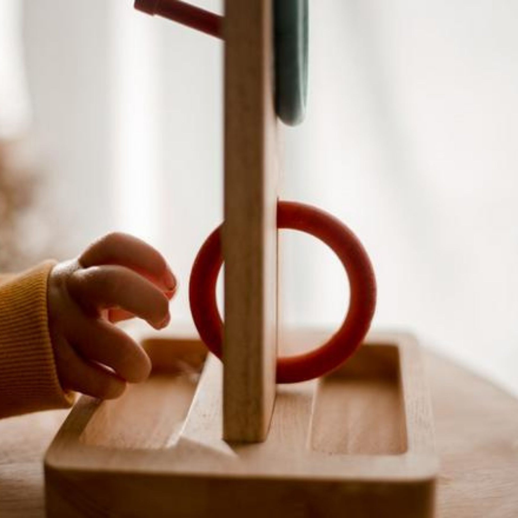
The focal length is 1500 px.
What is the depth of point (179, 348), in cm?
64.7
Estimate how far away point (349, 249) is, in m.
0.544
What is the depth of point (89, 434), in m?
0.539
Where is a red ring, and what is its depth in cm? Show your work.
Location: (350, 265)
Endpoints: (189, 291), (375, 293)
Span in the image = √((375 − 189)² + (293 − 291)²) = 186 px
Physical span ≈ 6.8 cm
Depth = focal length × physical span / span in the image = 1500 × 6.8 / 186 = 54.8 cm
